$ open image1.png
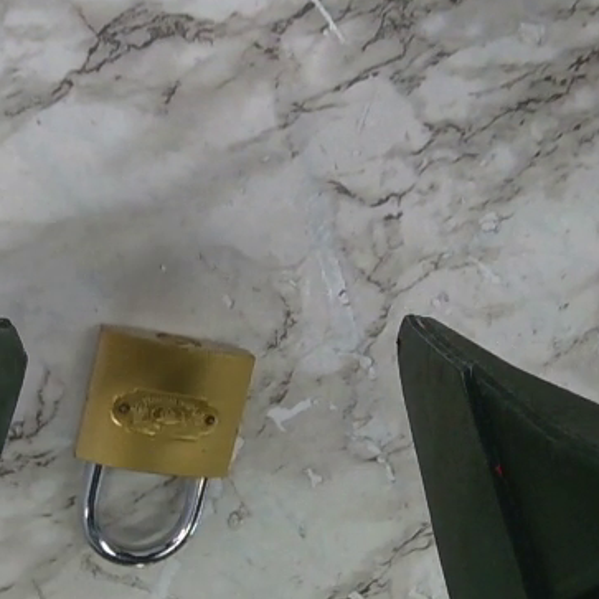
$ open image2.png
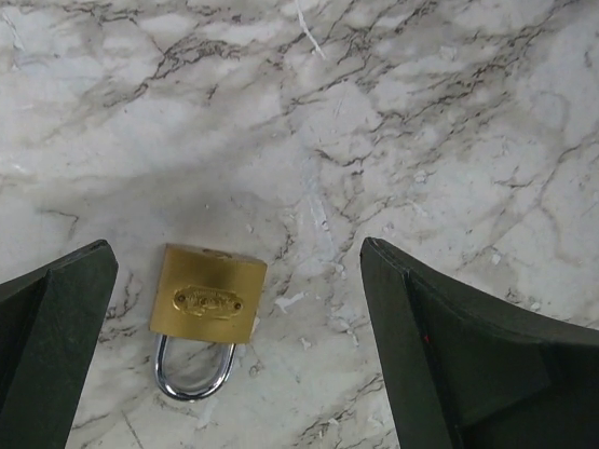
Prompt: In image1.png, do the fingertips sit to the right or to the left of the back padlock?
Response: Right.

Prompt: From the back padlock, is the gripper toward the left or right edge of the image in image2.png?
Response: Right.

